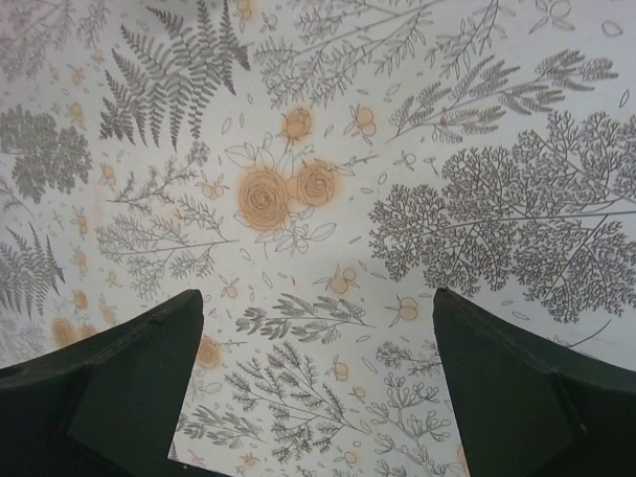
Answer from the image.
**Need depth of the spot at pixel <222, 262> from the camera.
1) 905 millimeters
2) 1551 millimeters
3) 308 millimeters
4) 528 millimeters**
3

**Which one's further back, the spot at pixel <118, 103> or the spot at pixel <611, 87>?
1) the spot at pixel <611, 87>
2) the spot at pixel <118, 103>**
2

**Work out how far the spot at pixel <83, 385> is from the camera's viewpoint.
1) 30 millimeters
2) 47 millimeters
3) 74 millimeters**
3

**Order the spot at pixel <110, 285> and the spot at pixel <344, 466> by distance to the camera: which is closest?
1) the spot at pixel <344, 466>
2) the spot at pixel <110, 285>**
1

